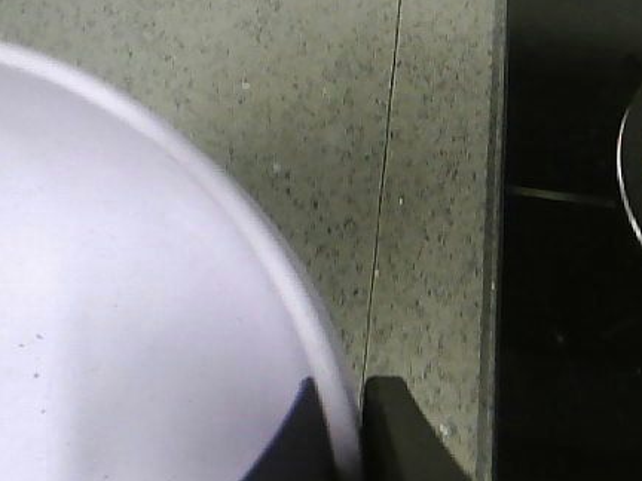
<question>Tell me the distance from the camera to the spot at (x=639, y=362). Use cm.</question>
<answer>33.5 cm</answer>
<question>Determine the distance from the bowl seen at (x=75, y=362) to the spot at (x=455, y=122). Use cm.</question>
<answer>28.2 cm</answer>
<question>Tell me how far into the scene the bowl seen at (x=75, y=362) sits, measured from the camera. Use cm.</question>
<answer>14.9 cm</answer>
